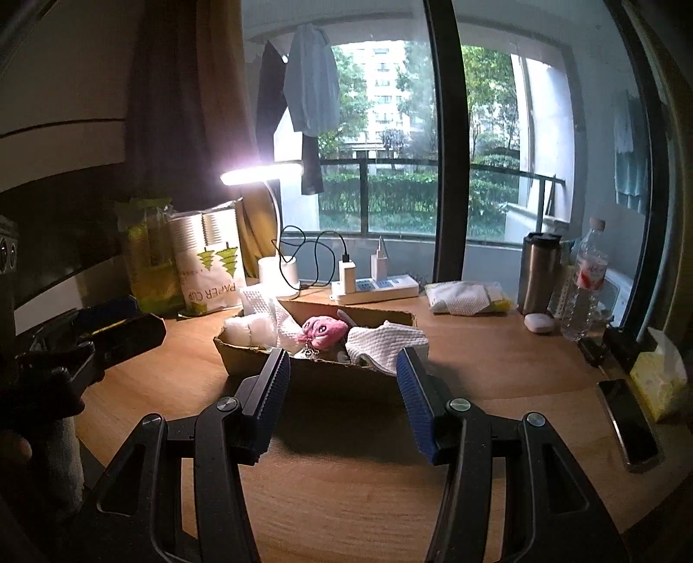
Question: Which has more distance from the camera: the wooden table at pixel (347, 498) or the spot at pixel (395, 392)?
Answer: spot at pixel (395, 392)

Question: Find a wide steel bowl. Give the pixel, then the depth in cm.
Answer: Not in the image.

